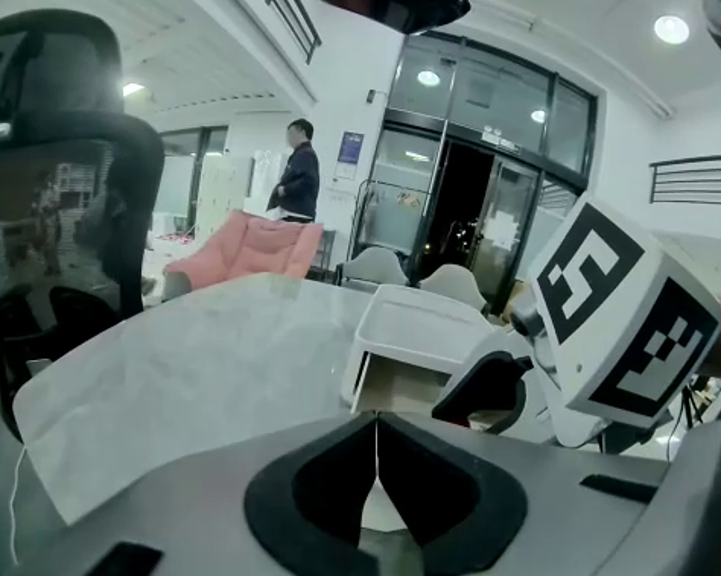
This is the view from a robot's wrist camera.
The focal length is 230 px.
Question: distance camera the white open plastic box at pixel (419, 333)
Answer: 0.32 meters

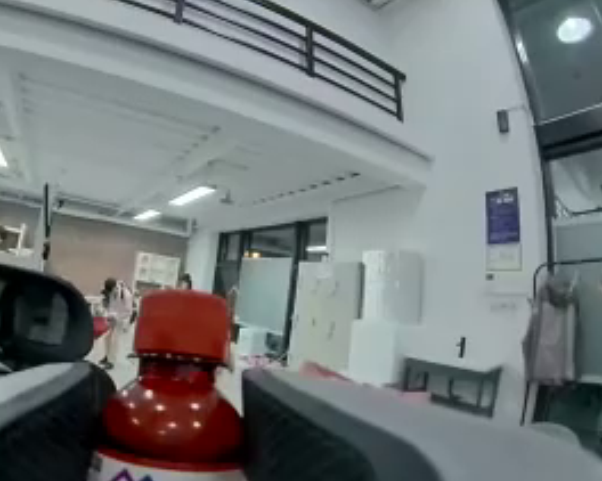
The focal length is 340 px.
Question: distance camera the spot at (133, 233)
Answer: 6.42 meters

